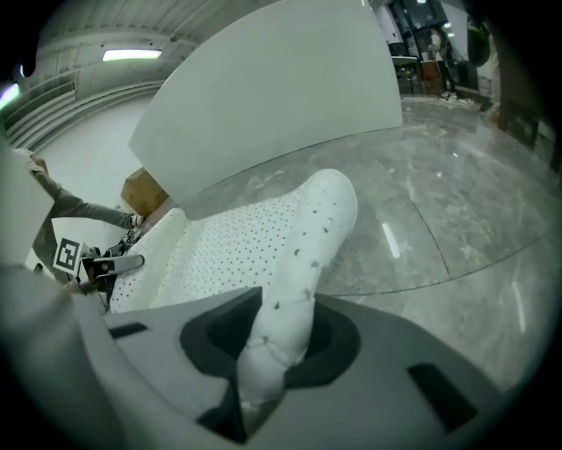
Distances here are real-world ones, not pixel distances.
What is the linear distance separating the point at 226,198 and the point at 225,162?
24.2cm

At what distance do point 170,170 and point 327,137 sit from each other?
2.726ft

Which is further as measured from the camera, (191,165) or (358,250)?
(191,165)

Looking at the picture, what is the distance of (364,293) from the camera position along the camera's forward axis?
0.380ft

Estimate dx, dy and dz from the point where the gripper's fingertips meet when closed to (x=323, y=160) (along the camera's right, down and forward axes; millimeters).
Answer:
(138, -237, 241)

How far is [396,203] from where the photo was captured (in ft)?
0.536

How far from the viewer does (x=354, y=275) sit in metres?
0.133

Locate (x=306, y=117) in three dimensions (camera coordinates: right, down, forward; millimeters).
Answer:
(102, -386, 397)

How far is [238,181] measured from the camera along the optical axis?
51.9 cm

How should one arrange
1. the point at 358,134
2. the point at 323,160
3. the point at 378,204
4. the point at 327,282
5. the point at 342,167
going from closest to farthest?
the point at 327,282 < the point at 378,204 < the point at 342,167 < the point at 323,160 < the point at 358,134

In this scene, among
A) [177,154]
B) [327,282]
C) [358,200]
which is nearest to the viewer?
[327,282]

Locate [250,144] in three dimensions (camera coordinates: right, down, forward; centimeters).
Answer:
(-11.2, -33.4, 50.0)

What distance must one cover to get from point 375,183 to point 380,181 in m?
0.012

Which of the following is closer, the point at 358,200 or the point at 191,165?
the point at 358,200

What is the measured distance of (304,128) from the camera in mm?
428

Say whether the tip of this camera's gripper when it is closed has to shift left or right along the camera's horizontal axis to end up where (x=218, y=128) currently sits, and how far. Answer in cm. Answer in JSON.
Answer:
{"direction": "left", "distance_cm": 23.9}

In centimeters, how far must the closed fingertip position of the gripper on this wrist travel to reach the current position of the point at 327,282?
7.4

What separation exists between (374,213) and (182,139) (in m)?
0.779

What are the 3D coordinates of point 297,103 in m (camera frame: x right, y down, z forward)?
(0.068, -0.423, 0.365)

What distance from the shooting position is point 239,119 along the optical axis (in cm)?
42.4

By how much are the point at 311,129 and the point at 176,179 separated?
78.4 centimetres

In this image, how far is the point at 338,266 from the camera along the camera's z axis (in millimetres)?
148

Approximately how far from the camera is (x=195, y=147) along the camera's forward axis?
518mm

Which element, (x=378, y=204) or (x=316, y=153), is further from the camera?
(x=316, y=153)

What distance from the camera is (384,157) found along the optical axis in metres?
0.247

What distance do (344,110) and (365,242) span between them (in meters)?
0.486
